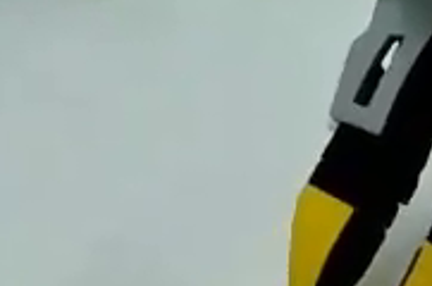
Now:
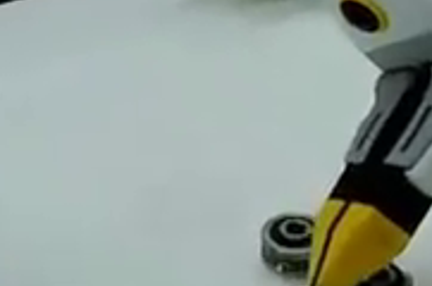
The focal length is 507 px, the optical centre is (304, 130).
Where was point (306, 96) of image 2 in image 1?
[209, 63]
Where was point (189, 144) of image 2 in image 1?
[42, 182]
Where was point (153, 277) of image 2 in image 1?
out of view
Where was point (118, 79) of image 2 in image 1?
out of view
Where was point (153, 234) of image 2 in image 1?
out of view
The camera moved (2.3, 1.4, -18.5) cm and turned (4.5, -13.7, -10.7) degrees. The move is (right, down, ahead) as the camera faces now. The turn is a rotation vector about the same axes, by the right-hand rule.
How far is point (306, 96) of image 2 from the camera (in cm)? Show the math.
Match in image 1: (209, 63)
Lens distortion: small
Corrected for the turn = (209, 63) rotated by (-4.5, 13.7, 10.7) degrees = (341, 99)
Shift in x = 341 - 306 = 35 px
Pixels from centre = 341 - 304 = 37 px
Depth = (focal length * move right - pixels from centre * move ahead) / shift = (507 * 2.3 - 37 * (-18.5)) / 35 = (1166.1 - (-684.5)) / 35 = 1850.6 / 35 = 52.9 cm
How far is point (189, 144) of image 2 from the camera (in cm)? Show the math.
Match in image 1: (42, 182)
Lens distortion: too large to triangulate
Depth ~ 43.8 cm
